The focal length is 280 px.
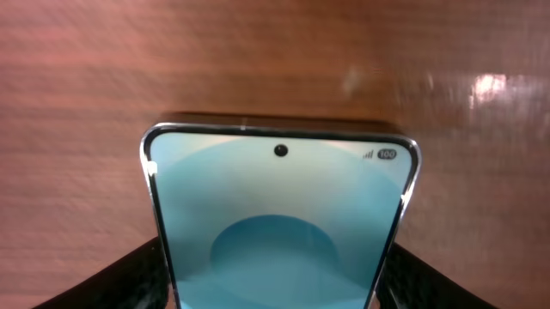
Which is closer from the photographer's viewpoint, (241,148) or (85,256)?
(241,148)

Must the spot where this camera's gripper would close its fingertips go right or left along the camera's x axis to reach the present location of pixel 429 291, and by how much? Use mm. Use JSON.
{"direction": "right", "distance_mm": 38}

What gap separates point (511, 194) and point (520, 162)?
0.037ft

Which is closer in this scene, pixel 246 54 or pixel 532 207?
pixel 246 54

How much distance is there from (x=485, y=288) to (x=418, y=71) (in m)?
0.092

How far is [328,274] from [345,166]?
3.8cm

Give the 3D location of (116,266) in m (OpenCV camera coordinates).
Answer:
(-0.040, 0.028, 0.069)

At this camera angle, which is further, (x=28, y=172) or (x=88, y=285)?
(x=28, y=172)

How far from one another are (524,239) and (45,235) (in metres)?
0.163

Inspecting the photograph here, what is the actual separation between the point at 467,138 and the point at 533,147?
2.0 centimetres

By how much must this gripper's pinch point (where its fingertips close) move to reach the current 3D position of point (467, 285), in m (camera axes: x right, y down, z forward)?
(0.073, 0.015, 0.009)

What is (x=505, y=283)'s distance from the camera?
0.103 meters

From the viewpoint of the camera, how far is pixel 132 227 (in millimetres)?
92

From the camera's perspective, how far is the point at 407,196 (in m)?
0.074

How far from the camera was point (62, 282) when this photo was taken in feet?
0.347

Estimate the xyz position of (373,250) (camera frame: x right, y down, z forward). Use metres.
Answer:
(0.029, 0.028, 0.081)

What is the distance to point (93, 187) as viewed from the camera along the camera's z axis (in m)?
0.085

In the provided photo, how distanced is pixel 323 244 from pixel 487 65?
0.204 ft

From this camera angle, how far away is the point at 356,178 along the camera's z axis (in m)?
0.071

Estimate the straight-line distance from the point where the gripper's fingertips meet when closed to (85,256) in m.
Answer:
0.067

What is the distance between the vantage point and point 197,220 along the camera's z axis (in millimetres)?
78

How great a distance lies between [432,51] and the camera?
0.066 m

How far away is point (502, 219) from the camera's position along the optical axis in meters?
0.089

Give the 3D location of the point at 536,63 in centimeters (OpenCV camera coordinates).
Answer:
(6.3, -2.2, 6.7)
